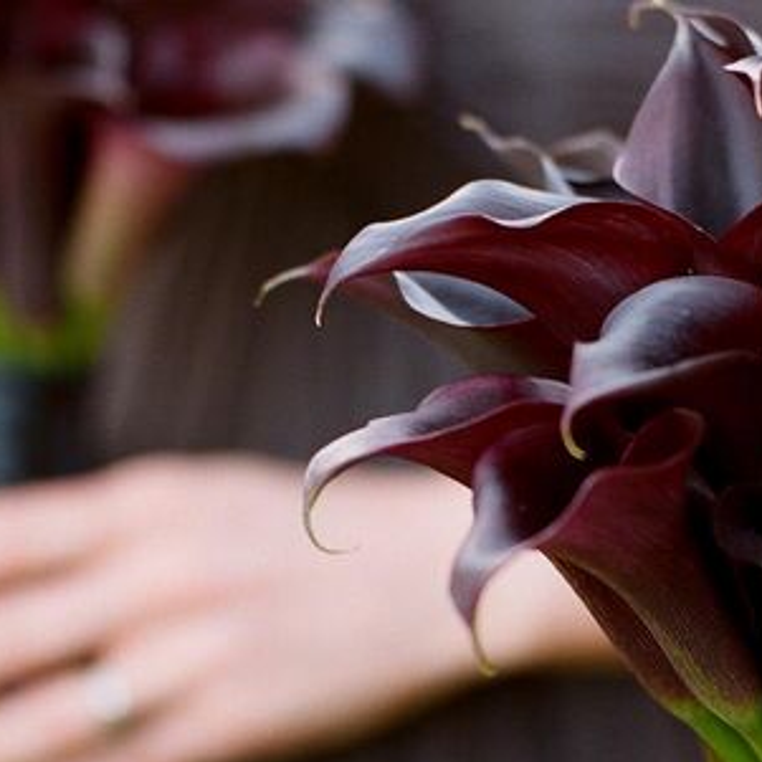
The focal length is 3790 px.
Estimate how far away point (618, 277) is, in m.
0.609
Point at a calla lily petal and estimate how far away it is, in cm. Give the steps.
Position in the image: (535, 249)
Opposite edges: (353, 244), (712, 254)
Span in pixels = sqrt((712 - 353)**2 + (254 - 244)**2) = 359 px
True span ~ 5.7 cm
Distance = focal length * true span / span in pixels = 3790 * 5.7 / 359 = 60.2 cm
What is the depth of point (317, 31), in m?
0.988
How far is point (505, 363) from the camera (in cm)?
62.6
